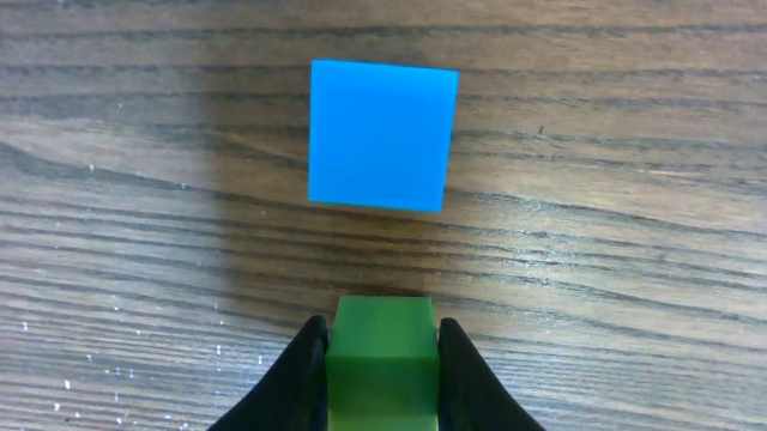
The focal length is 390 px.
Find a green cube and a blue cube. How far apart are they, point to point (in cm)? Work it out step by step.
Green cube: pixel (381, 359), depth ≈ 8.3 cm
Blue cube: pixel (381, 103), depth ≈ 7.1 cm
Difference across the image ≈ 5.1 cm
Depth difference = 8.3 − 7.1 = 1.2 cm
Distance = √(difference across the image² + depth difference²) = √(5.1² + 1.2²) = 5.2 cm
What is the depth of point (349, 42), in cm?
9.1
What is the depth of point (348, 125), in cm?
7.3
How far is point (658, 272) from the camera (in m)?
0.11
